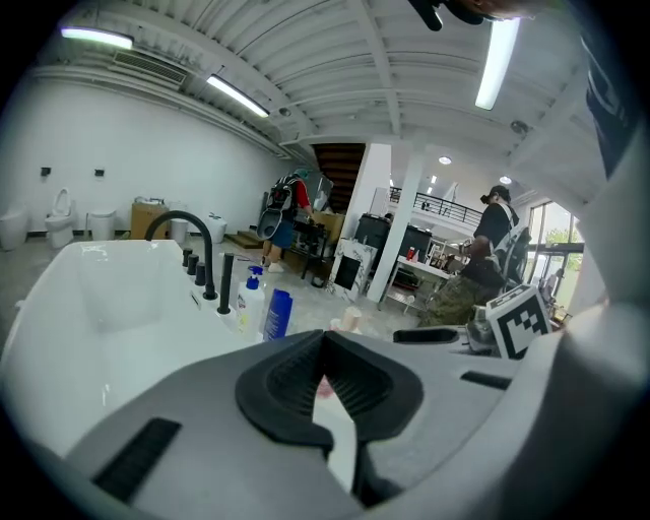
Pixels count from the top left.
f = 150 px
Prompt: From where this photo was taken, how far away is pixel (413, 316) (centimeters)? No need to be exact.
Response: 211cm, roughly.

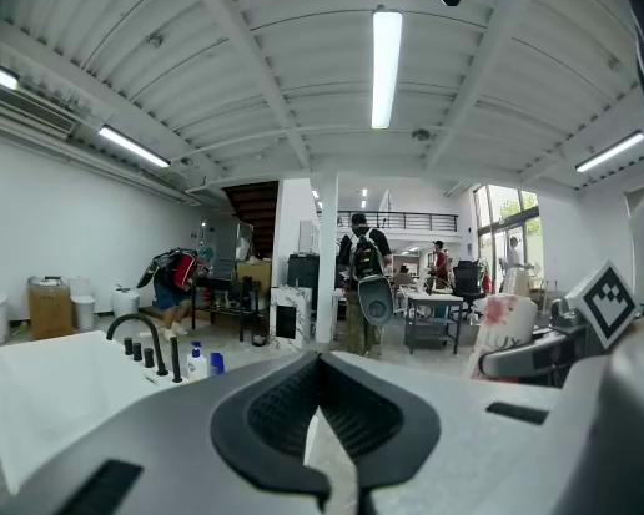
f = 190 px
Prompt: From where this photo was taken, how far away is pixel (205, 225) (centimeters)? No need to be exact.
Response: 469cm, roughly.

